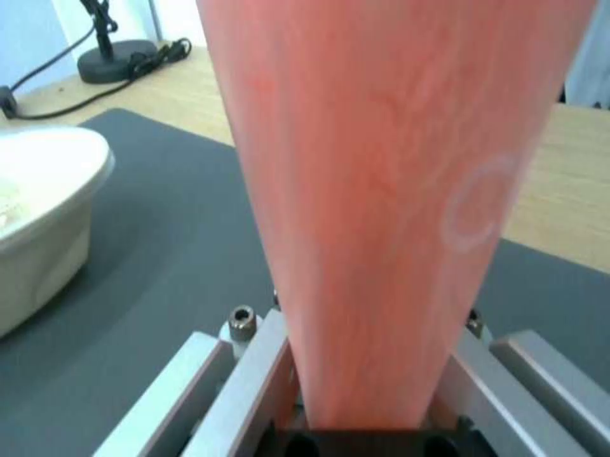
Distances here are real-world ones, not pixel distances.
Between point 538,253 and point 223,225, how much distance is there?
0.240 meters

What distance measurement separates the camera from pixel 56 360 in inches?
7.24

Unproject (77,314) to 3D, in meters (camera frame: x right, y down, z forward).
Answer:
(-0.149, 0.042, 0.203)

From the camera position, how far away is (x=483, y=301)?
0.656 feet

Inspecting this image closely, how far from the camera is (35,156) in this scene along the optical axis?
24.5cm

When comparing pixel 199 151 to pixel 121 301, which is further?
pixel 199 151

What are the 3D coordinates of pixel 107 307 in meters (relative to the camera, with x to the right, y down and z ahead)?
(-0.131, 0.039, 0.205)

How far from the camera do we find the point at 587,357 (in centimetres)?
17.7

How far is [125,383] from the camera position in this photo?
17.4 cm

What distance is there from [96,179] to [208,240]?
3.43 inches

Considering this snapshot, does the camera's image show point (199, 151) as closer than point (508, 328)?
No

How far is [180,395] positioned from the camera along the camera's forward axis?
67mm

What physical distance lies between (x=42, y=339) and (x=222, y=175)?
0.523 ft

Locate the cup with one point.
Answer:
(380, 190)

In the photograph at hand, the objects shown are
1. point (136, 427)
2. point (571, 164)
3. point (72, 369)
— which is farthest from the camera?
point (571, 164)

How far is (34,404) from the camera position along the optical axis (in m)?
0.169

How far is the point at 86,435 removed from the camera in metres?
0.158

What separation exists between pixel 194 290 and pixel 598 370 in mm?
246
